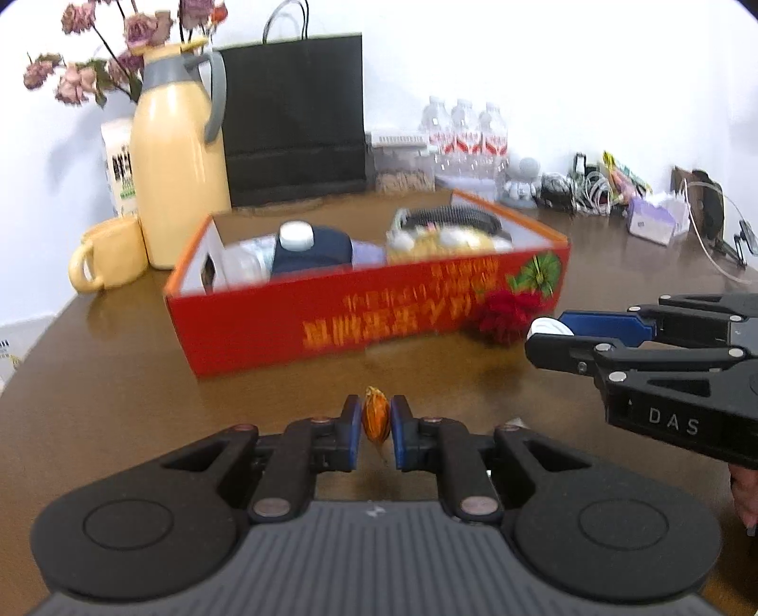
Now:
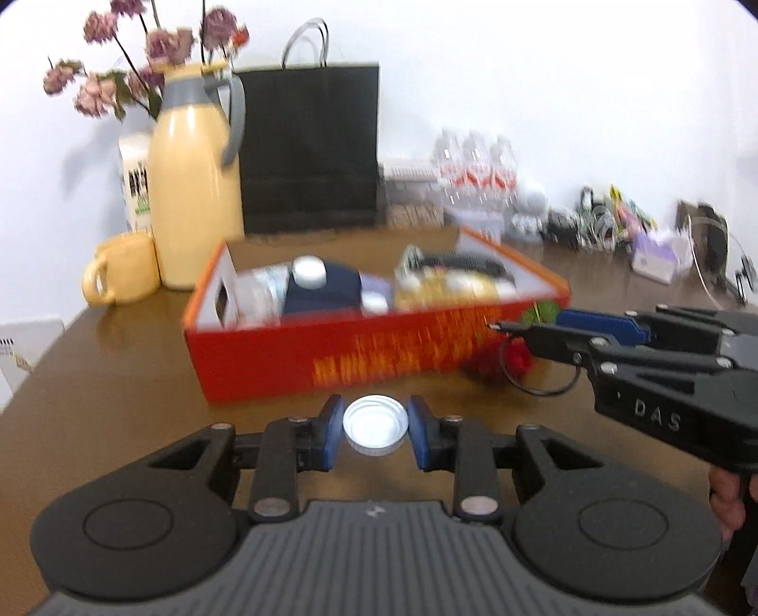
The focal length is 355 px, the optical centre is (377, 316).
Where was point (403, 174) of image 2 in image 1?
[391, 141]
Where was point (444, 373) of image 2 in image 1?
[442, 332]
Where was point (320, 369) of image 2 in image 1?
[311, 333]
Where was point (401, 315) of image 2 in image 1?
[394, 267]
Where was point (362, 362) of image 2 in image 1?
[355, 323]
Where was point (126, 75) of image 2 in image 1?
[106, 62]
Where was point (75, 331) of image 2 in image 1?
[64, 320]
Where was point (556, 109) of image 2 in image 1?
[545, 75]
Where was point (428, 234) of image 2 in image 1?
[419, 196]
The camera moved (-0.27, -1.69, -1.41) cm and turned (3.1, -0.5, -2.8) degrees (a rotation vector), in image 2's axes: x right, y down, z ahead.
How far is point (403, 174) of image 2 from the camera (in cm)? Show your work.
Same point in image 1: (391, 141)
Lens distortion: too large to triangulate
Depth ≈ 53.2 cm
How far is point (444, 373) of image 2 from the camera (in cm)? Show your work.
Same point in image 1: (442, 332)
Lens distortion: small
With the camera's turn undone = (442, 332) rotated by (-3.1, 0.5, 2.8) degrees = (444, 355)
Shift in y = 355 - 373 = -18 px
Pixels from centre = 355 - 316 = 39 px
Depth = (focal length × move down - pixels from centre × move ahead) / shift = (355 × (-1.69) - 39 × (-1.41)) / (-18) = (-599.95 - (-54.99)) / (-18) = -544.96 / (-18) = 30.3 cm
